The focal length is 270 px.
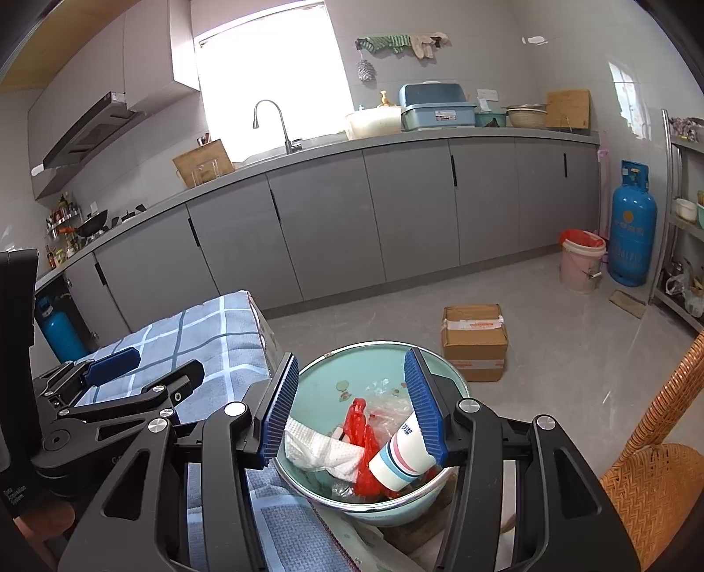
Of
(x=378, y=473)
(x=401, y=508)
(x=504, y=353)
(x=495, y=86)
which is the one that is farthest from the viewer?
(x=495, y=86)

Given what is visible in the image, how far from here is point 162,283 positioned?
4.085 feet

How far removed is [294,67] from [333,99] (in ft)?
1.159

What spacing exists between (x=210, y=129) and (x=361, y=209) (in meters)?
1.188

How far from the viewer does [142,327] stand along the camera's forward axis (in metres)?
1.355

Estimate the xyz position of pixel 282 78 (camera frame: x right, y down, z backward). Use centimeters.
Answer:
(-41.1, -131.5, -129.2)

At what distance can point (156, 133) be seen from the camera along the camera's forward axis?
131.7cm

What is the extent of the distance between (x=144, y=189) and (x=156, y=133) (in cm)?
42.6

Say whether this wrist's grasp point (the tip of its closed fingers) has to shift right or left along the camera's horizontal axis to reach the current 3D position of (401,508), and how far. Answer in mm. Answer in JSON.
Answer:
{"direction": "right", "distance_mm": 48}

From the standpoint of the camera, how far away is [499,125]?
1142 millimetres

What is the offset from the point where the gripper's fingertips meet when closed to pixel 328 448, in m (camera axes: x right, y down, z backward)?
(-0.024, 0.148, -0.148)

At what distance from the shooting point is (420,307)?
1243 millimetres

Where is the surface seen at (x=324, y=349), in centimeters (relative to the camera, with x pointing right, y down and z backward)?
(-10.2, 25.7, -113.9)

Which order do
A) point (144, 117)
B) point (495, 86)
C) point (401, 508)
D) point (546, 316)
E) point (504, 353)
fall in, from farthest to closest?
point (495, 86) → point (144, 117) → point (546, 316) → point (504, 353) → point (401, 508)

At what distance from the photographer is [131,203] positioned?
1.501m

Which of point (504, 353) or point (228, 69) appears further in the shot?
point (228, 69)

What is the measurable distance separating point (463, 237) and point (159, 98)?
198.3 centimetres

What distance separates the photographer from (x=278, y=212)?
1150 millimetres

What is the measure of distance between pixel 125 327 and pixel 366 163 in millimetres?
1763

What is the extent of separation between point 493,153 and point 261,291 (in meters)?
1.351

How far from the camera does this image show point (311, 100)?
4.539 ft

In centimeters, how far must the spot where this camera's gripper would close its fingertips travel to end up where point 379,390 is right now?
27.9

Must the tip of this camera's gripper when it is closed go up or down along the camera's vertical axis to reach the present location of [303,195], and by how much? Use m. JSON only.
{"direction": "up", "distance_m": 0.442}

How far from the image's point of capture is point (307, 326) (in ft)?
4.263

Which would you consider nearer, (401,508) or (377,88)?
(401,508)

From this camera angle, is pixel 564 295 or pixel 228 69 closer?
pixel 564 295

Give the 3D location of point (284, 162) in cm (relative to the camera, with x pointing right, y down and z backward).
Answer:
(-27.0, -53.6, -104.2)
